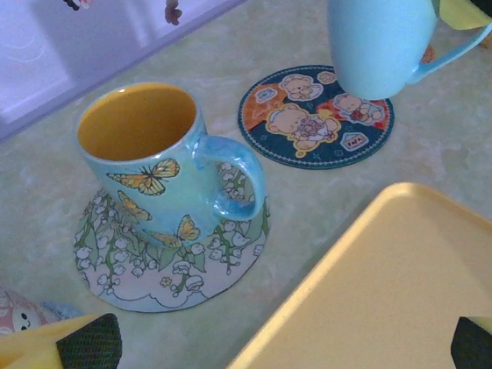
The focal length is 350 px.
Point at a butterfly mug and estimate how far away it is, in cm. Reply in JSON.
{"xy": [145, 143], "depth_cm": 28.7}
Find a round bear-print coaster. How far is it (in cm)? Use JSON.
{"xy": [299, 118], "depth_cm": 40.0}
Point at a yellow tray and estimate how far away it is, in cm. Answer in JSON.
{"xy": [357, 342], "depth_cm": 25.3}
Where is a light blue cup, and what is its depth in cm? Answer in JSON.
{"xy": [381, 32], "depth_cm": 22.9}
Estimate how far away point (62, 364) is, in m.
0.076
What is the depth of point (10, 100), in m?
0.411
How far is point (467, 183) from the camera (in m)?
0.339
